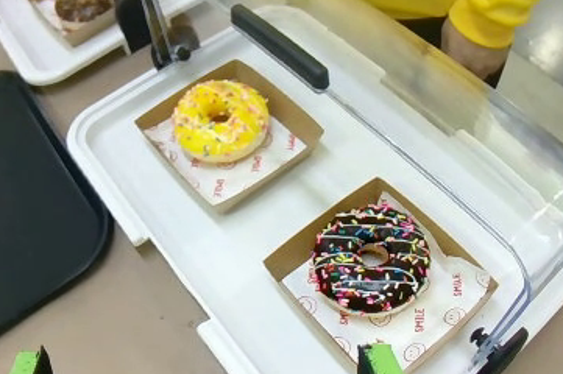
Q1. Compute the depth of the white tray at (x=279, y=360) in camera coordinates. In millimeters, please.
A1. Around 425 millimeters

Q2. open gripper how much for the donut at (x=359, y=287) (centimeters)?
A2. Around 9 centimeters

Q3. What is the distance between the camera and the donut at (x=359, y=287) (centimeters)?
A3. Around 42 centimeters

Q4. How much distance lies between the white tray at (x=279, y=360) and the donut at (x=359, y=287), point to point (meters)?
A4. Around 0.08 meters

